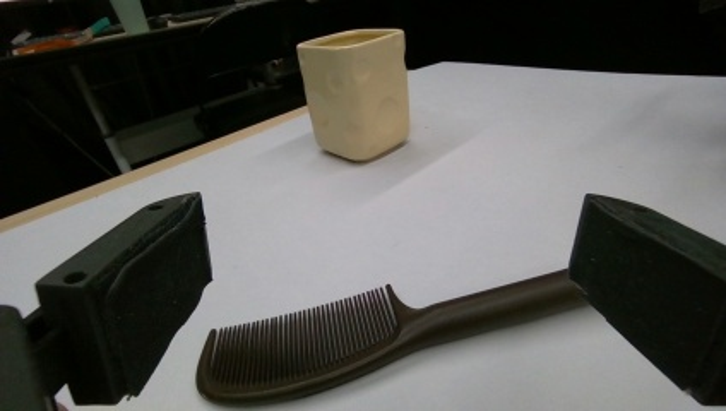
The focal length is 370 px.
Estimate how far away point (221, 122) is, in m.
1.285
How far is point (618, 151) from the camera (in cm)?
33.0
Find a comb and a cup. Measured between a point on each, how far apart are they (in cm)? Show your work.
Comb: pixel (283, 357), depth ≈ 18.5 cm
Cup: pixel (353, 72), depth ≈ 31.6 cm
Offset across the image ≈ 19.1 cm
Depth offset = 31.6 - 18.5 = 13.1 cm
Total distance = √(offset across the image² + depth offset²) = √(19.1² + 13.1²) = 23.2 cm
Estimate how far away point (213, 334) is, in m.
0.202
